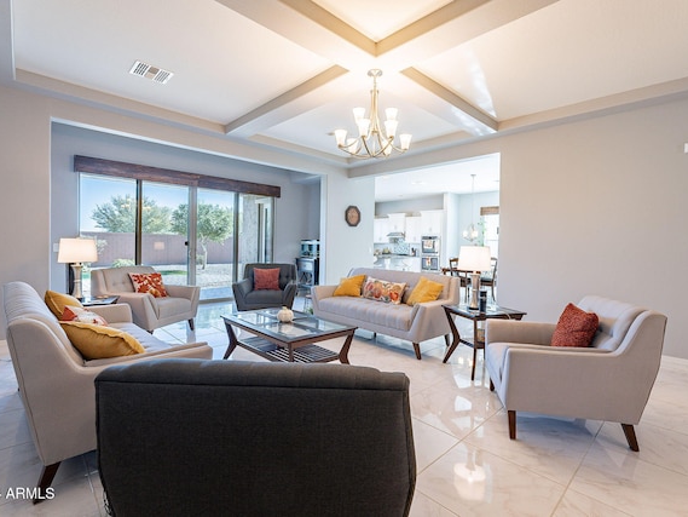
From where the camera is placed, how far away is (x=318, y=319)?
3.61 meters

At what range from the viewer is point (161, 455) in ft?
3.01

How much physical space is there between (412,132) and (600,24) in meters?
2.73

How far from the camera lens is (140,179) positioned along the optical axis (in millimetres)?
5792

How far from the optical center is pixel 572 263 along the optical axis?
164 inches

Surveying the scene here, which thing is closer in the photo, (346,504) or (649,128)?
(346,504)

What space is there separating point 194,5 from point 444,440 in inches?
130

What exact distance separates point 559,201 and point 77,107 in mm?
5772

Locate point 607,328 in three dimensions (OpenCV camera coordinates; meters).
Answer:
(1.73, 0.46, 2.24)

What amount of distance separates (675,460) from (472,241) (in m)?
8.37

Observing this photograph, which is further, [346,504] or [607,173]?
[607,173]

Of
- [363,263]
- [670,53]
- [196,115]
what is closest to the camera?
[670,53]

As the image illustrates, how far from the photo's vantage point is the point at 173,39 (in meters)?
2.85

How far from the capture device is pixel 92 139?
5329 mm

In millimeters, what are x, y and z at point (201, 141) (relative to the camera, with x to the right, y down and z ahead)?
(-2010, -1661, 5022)

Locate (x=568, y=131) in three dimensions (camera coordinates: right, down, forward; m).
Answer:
(2.72, -1.53, 4.14)

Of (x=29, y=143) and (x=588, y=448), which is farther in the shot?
(x=29, y=143)

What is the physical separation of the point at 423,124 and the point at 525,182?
1549 mm

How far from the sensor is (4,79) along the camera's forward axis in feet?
11.5

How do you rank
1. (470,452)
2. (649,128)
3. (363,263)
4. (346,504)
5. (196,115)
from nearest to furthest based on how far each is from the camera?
1. (346,504)
2. (470,452)
3. (649,128)
4. (196,115)
5. (363,263)

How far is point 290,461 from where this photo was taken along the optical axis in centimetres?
90

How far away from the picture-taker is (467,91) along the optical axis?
3.61 metres

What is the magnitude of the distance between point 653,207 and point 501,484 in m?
3.52
